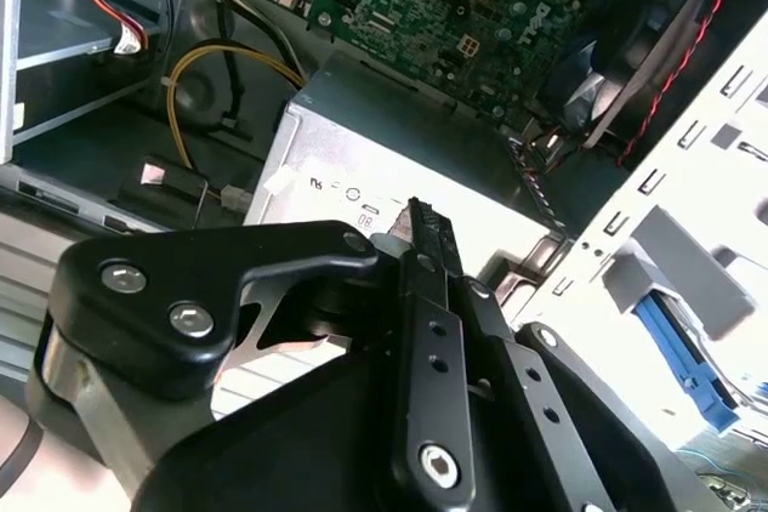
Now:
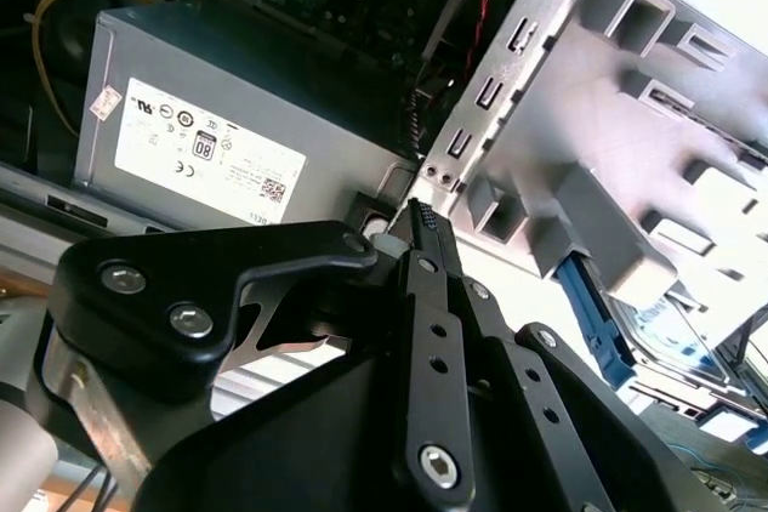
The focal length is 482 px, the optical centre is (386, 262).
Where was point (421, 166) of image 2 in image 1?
[576, 241]
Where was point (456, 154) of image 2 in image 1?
[611, 232]
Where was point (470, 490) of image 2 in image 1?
on the gripper
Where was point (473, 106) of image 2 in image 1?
[634, 192]
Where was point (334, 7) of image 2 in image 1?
[442, 65]
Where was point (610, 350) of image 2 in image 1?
[711, 393]
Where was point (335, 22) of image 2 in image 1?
[443, 78]
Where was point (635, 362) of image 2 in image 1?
[735, 405]
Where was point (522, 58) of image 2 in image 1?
[689, 153]
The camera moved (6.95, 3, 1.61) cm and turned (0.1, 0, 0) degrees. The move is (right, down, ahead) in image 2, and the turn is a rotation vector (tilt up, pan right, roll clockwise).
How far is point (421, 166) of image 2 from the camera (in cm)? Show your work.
Same point in image 1: (576, 241)
Lens distortion: small
Without the rotation = (576, 241) rotated by (-0.1, 0, 0) degrees = (576, 242)
Parallax in x = 576 - 421 = 155 px
Pixels from centre = 576 - 386 = 190 px
Depth = (focal length * move right - pixels from centre * move ahead) / parallax = (482 * 6.95 - 190 * 1.61) / 155 = (3349.9 - 305.9) / 155 = 3044 / 155 = 19.6 cm
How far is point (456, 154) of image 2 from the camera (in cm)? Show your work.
Same point in image 1: (611, 232)
Lens distortion: small
Without the rotation = (611, 232) rotated by (-0.1, 0, 0) degrees = (611, 233)
Parallax in x = 611 - 456 = 155 px
Pixels from centre = 611 - 386 = 225 px
Depth = (focal length * move right - pixels from centre * move ahead) / parallax = (482 * 6.95 - 225 * 1.61) / 155 = (3349.9 - 362.25) / 155 = 2987.65 / 155 = 19.3 cm
